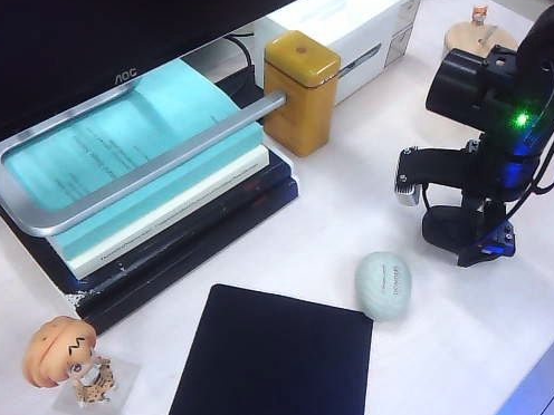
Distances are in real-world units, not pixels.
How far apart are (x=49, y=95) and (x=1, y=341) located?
0.844ft

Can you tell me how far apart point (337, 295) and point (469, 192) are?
0.583 ft

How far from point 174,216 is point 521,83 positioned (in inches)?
14.01

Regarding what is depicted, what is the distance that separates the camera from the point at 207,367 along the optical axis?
0.501 metres

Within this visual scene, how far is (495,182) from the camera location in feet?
1.670

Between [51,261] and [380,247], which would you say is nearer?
[51,261]

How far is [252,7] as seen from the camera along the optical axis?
0.548 metres

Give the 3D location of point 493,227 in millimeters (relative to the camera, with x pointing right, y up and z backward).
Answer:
(217, -20, -508)

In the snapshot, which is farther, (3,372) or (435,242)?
(435,242)

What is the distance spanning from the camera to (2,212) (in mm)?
553

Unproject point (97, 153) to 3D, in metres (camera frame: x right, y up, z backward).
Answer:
(-0.190, 0.057, -0.543)

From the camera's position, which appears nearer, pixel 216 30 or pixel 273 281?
pixel 216 30

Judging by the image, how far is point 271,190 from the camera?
0.613 m

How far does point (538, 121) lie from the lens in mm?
441

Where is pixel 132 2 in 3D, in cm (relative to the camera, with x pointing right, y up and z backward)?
(-12.3, 17.4, -44.2)

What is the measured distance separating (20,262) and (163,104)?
24.1 cm

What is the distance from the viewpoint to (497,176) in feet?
1.649

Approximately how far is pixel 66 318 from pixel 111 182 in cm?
15.8

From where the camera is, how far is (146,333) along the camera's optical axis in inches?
20.64

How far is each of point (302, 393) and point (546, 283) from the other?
31.4 cm

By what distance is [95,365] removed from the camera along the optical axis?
1.371 ft
